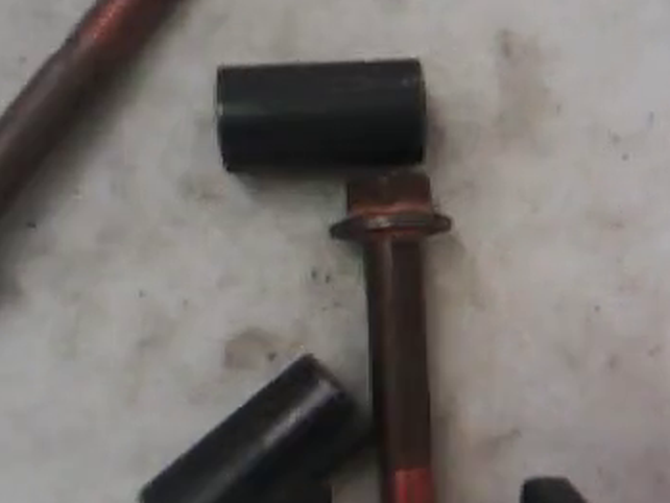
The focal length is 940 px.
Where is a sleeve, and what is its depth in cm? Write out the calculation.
Position in the image: (319, 112)
Edge pixels: (218, 121), (425, 113)
Apparent size = sqrt((425 - 218)**2 + (121 - 113)**2) = 207 px
Physical size ~ 3.3 cm
Depth = focal length * physical size / apparent size = 940 * 3.3 / 207 = 15.0 cm
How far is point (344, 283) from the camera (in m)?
0.163
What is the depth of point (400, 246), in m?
0.152
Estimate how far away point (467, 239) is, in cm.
16.6
